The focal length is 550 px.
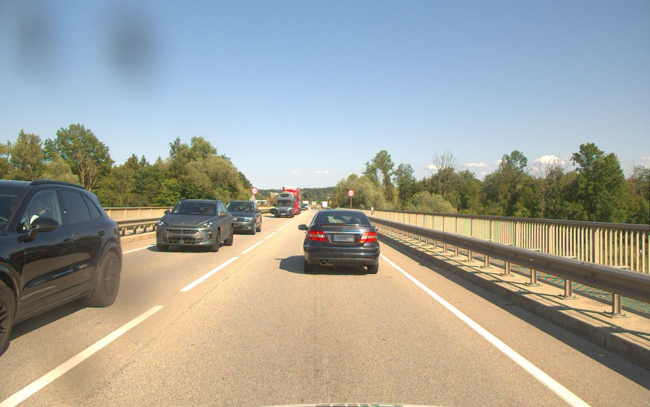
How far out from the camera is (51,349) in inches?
227

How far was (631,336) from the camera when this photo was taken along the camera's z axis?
19.8ft

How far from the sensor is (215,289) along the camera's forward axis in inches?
393

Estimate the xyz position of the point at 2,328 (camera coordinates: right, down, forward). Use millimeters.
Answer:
(-3197, 1187, 5340)

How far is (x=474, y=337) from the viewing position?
665 centimetres

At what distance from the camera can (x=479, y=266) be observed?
12885mm

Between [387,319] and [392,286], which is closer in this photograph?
[387,319]

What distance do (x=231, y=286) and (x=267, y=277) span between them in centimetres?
162

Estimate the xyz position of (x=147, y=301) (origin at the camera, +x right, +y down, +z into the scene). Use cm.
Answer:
(-289, 152, 861)

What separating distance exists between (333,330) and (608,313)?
362 centimetres

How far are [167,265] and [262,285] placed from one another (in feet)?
13.2

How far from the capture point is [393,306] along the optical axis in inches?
340

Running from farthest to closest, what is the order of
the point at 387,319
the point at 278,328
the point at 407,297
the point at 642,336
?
the point at 407,297
the point at 387,319
the point at 278,328
the point at 642,336

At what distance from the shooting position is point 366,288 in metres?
10.4

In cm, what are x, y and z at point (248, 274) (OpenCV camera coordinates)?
(-181, 158, 1211)

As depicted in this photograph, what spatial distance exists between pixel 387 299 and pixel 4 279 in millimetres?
5838

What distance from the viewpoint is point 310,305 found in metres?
8.57

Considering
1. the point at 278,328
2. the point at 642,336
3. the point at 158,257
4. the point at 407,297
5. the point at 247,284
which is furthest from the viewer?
the point at 158,257

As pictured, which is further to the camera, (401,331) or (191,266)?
(191,266)

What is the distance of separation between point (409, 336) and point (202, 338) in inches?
96.1

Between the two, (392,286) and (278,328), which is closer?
(278,328)

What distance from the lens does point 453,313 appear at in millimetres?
8095

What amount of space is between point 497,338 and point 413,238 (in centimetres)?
1522
